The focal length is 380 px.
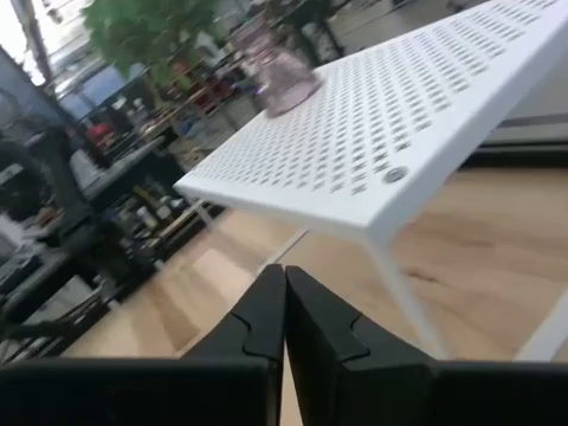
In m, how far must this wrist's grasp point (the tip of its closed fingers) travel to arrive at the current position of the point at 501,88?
0.14

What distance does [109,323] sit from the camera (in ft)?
2.10

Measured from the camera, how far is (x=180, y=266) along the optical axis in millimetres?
660

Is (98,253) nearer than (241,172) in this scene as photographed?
No

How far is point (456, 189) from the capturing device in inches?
16.18

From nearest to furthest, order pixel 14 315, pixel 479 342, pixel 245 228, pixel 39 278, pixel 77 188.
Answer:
pixel 479 342, pixel 245 228, pixel 77 188, pixel 14 315, pixel 39 278

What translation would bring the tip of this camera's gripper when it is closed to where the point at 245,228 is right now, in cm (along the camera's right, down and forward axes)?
(-6.5, 0.7, 52.7)

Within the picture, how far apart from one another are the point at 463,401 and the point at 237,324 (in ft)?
0.13

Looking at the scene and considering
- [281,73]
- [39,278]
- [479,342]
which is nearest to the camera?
[479,342]

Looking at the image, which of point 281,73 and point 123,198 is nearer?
point 281,73

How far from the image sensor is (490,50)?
0.732 ft

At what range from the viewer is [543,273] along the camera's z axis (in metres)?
0.28

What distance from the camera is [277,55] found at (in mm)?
380

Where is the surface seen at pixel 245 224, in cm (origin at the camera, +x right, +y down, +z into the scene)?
(-6.7, 1.9, 65.5)

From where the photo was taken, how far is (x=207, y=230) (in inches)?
28.88

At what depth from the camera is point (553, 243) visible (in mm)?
297

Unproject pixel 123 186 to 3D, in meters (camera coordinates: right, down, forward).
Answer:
(-0.494, -0.082, 1.144)

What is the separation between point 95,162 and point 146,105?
3.17m

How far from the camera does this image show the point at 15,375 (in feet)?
0.11

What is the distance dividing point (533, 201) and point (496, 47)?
171 mm

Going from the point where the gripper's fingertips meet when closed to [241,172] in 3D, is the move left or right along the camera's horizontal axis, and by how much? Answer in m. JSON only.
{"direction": "left", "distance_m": 0.035}

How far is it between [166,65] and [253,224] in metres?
0.30

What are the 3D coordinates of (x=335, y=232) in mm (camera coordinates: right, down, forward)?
(23, 9, 176)

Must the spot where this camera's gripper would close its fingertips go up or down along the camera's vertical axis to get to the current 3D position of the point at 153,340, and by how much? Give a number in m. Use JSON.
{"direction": "down", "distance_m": 0.154}

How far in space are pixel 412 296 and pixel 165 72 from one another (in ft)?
1.99

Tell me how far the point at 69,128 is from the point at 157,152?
0.29 m

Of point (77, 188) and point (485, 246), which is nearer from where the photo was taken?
point (485, 246)
